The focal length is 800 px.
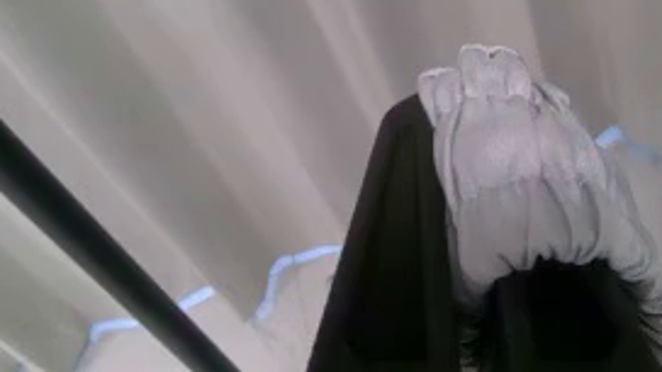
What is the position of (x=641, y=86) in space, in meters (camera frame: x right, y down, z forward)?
(0.540, -0.173, 1.327)

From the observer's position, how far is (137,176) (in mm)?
1245

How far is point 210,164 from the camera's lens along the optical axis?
1342mm

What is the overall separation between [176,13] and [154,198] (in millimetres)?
336

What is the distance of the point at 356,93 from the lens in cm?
126.7

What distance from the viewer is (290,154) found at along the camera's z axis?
1.339 metres

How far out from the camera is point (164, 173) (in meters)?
1.280

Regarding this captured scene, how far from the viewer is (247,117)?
1.260 metres

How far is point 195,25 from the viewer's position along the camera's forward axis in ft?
3.605

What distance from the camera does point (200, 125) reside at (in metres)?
1.269

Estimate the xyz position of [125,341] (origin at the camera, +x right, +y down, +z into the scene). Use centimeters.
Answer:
(-40.1, 30.5, 160.3)

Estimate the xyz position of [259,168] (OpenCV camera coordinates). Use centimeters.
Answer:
(-11.9, -3.1, 136.3)

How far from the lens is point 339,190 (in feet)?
4.665

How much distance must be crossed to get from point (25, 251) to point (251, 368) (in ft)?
1.473
